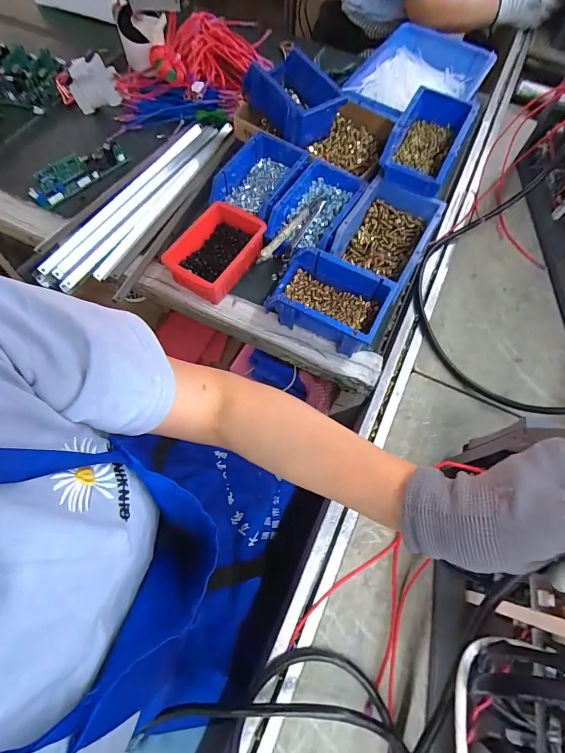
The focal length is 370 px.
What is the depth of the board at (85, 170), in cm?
63.4
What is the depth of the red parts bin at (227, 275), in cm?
56.6
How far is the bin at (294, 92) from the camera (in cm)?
64.2
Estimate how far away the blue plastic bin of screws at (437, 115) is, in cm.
57.5
